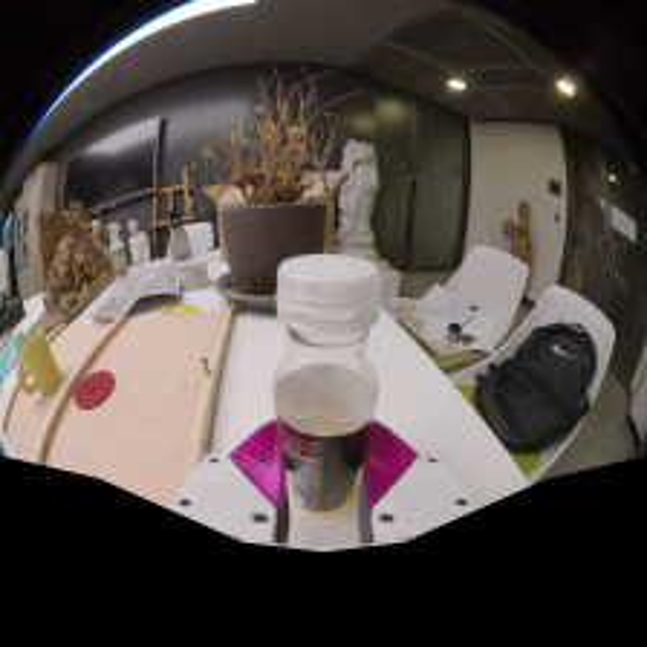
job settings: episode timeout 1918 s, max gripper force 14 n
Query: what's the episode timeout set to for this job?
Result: the episode timeout is 1918 s.
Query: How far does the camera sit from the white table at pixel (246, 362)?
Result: 34.4 cm
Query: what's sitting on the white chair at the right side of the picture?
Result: it's a black backpack.
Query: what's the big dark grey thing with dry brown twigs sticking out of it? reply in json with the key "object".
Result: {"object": "plant pot"}
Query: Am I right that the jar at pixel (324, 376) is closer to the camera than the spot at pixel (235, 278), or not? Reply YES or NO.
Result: YES
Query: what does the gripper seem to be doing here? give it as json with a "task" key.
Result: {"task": "holding a clear plastic bottle with a white cap"}
